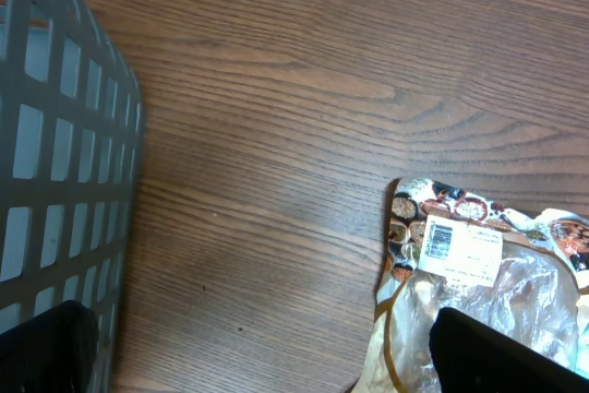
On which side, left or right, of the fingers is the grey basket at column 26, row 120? Left, no doubt.
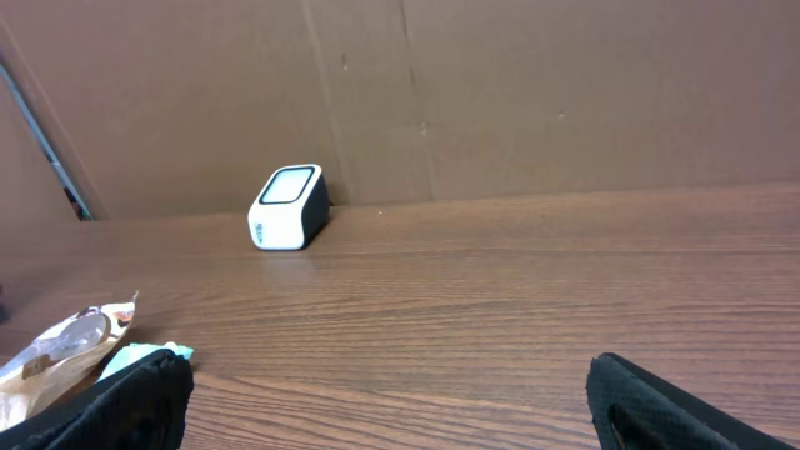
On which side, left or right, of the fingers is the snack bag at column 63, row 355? Left, no doubt.
